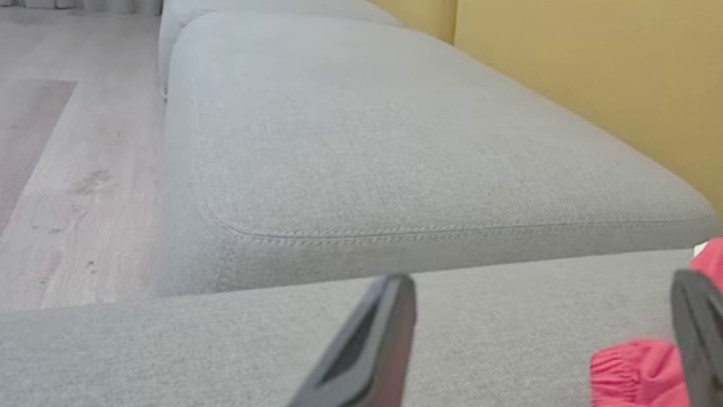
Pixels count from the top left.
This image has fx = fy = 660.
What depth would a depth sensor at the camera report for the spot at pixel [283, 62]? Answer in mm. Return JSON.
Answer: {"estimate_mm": 974}
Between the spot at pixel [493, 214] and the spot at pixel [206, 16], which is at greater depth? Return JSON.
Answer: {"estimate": "spot at pixel [206, 16]"}
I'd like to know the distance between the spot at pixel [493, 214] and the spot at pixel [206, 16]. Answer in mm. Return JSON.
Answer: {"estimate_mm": 986}
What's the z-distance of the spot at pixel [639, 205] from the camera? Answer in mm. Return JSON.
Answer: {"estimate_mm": 626}
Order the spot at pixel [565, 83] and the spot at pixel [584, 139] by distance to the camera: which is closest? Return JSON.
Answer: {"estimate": "spot at pixel [584, 139]"}
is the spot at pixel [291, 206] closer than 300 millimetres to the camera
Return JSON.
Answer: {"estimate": false}
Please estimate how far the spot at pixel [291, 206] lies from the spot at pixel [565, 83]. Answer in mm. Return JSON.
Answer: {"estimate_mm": 679}
